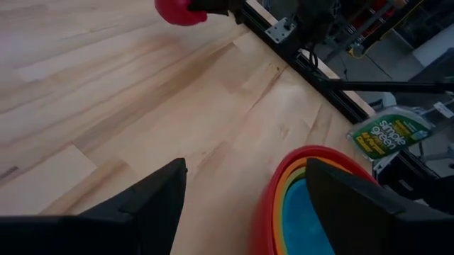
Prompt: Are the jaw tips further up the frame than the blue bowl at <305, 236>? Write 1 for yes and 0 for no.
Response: 1

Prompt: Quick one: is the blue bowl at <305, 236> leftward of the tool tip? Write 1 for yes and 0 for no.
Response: 0

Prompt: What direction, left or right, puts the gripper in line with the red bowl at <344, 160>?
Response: right

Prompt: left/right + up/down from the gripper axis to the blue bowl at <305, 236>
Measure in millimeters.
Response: right: 95, down: 190

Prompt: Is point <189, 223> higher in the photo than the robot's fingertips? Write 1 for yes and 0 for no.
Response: 0

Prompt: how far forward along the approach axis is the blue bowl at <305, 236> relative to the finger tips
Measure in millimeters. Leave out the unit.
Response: 149

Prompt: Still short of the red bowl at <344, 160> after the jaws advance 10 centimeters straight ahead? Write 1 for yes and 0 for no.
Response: 1

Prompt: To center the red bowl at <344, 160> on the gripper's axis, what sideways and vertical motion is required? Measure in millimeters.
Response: right: 162, down: 104

